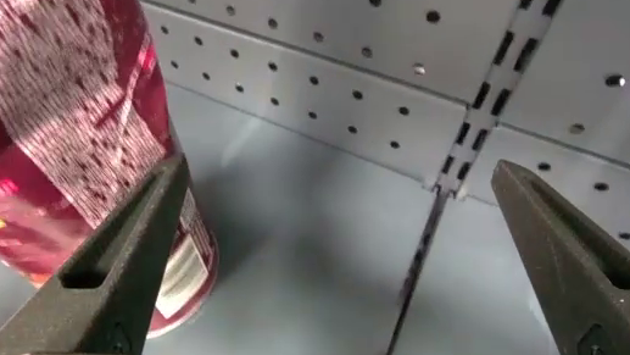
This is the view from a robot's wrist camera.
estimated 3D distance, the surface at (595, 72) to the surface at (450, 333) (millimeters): 128
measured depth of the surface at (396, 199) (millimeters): 224
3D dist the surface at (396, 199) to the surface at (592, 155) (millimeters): 94
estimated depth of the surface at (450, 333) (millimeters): 190
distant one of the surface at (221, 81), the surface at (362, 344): surface at (221, 81)
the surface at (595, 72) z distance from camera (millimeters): 142
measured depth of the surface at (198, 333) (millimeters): 191
